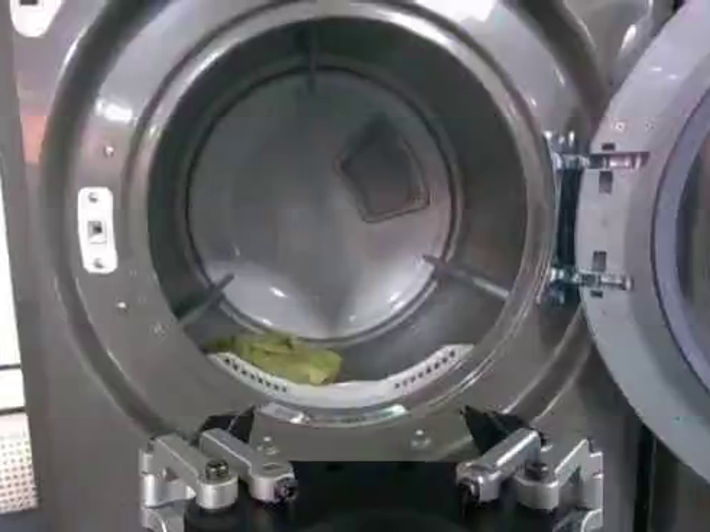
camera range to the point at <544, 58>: 0.208 meters
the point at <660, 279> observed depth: 0.199 meters
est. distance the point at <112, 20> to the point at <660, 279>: 0.247 meters
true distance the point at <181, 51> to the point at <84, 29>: 0.038 meters
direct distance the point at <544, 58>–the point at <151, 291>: 0.200 meters
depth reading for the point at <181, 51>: 0.196 meters
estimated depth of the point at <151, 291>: 0.210 meters
